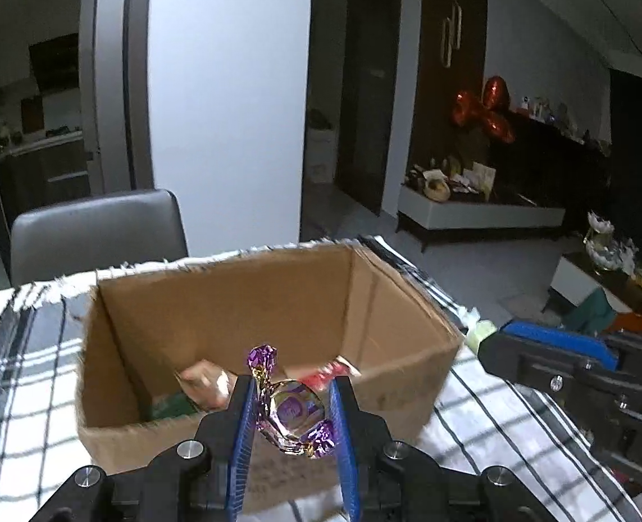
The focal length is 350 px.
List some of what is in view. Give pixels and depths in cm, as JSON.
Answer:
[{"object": "checked cloth", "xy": [493, 422], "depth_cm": 31.8}, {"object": "box", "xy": [398, 394], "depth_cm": 19.7}, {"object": "purple candy", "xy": [294, 414], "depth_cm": 11.6}]

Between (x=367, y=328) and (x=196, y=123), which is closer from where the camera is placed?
(x=367, y=328)

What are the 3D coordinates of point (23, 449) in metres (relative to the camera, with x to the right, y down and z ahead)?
(-0.302, 0.184, 0.212)

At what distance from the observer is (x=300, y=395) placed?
0.122 metres

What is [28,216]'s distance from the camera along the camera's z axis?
495mm

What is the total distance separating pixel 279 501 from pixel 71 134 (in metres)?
3.354

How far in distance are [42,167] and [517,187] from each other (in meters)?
4.339

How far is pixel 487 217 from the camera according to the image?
2483 millimetres

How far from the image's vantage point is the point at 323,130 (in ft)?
10.995

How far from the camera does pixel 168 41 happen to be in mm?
958

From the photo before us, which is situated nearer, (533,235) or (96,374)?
(96,374)

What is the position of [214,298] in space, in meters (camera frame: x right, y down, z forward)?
(-0.089, 0.031, 0.278)

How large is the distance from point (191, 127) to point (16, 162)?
8.450ft

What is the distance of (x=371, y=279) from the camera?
0.304 m

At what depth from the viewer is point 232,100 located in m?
1.161

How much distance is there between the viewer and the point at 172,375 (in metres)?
0.296

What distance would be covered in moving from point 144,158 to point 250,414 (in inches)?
50.54
